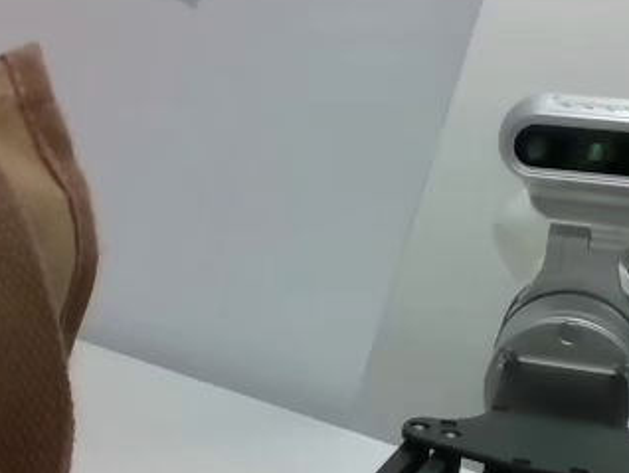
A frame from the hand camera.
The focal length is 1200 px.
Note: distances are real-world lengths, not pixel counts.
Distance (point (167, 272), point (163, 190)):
61 millimetres
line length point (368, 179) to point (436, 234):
959 millimetres
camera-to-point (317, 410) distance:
917 millimetres
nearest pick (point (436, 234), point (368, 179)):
point (368, 179)
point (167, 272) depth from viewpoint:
903 millimetres
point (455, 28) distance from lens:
870 millimetres
